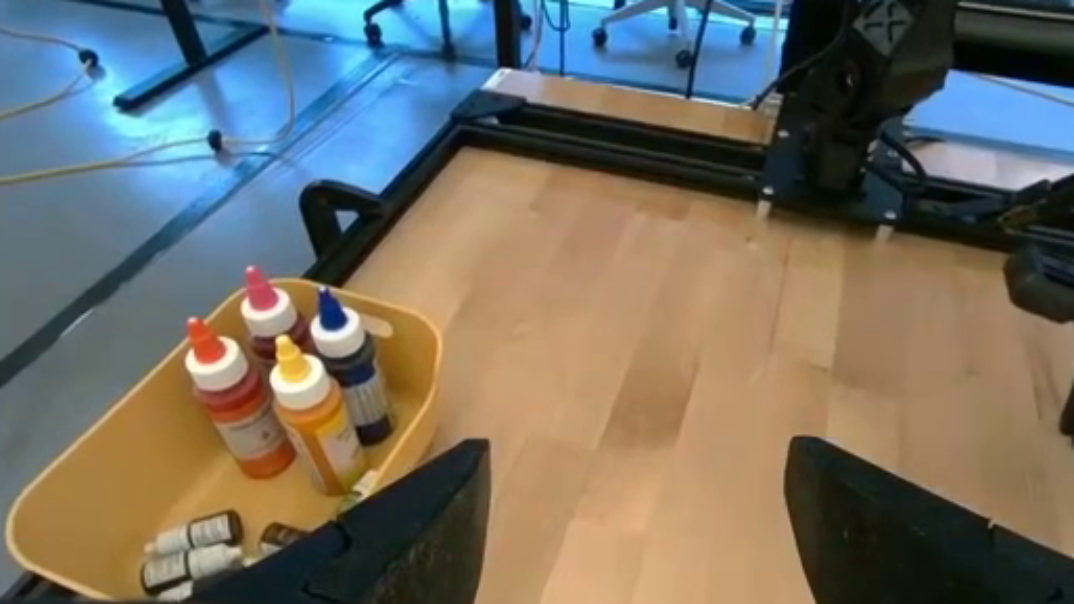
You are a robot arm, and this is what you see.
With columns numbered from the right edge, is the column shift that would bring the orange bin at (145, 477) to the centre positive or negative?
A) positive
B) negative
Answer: B)
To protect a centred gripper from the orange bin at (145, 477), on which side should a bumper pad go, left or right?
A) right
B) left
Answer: B)
